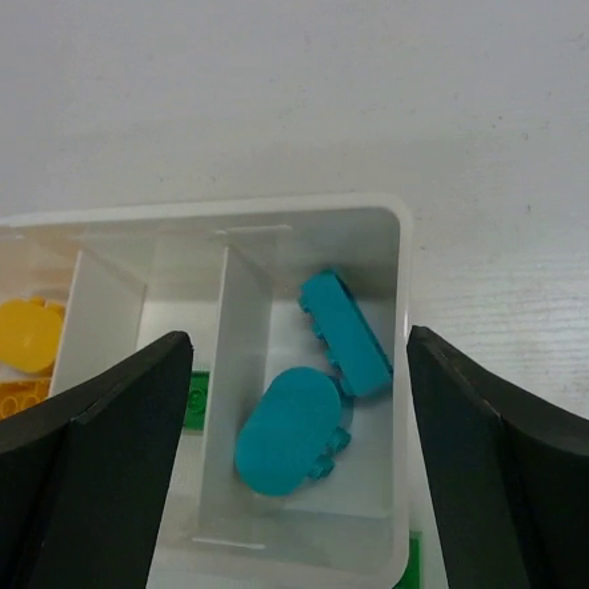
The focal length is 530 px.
object length the cyan brick at (345, 336) ... 6.6 centimetres
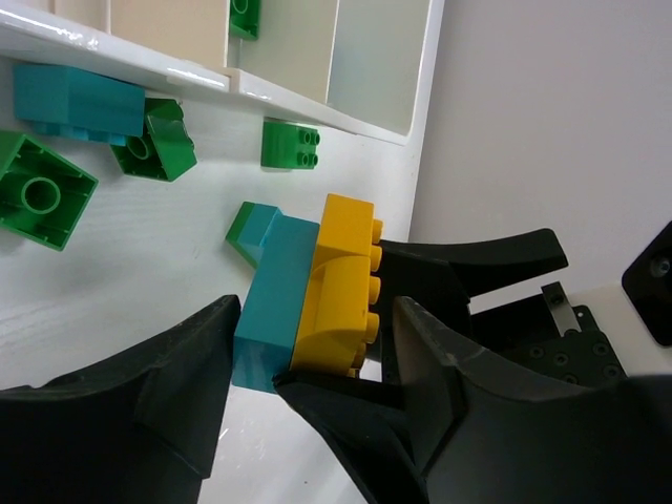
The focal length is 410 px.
object length the teal brick at (275, 305) ... 6.6 centimetres
